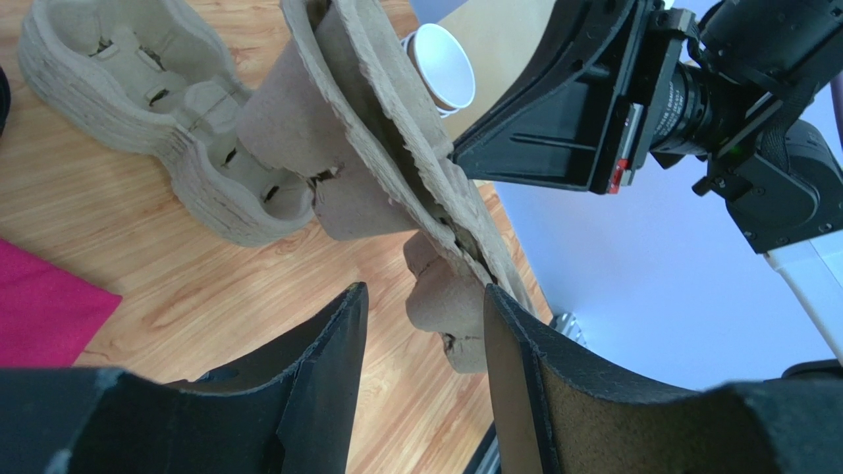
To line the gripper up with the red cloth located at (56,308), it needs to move 24.4 cm to the left.
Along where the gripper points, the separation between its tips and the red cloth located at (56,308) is 6.1 cm.
